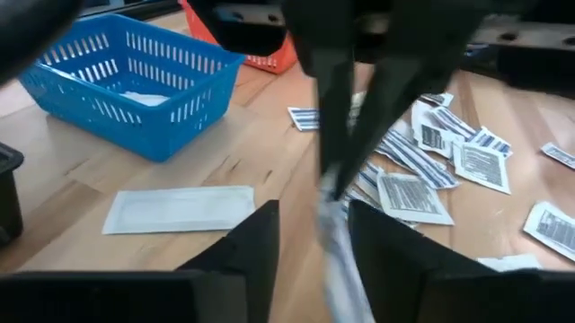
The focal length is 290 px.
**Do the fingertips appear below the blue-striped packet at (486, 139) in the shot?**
yes

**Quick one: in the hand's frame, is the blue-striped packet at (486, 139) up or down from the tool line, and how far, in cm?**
down: 2.4cm

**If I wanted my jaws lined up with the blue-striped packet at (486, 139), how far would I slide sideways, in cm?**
right: 19.8cm

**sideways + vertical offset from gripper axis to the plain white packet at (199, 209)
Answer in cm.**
left: 7.0cm, down: 3.8cm

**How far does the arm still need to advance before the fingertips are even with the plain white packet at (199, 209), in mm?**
74mm

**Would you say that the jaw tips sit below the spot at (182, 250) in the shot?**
no

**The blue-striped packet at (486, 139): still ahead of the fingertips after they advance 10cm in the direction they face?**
yes

